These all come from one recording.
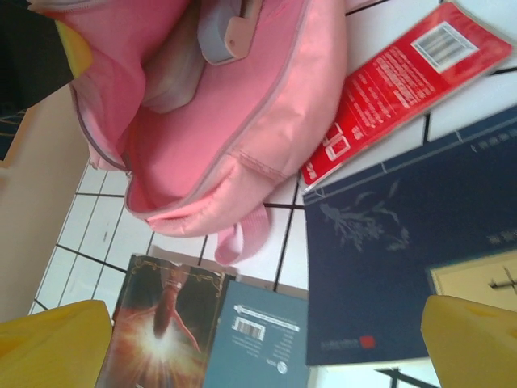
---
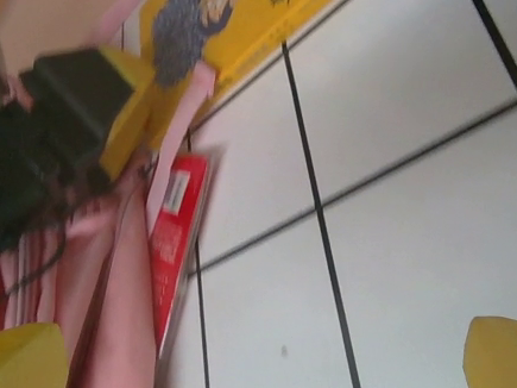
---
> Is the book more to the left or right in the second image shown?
left
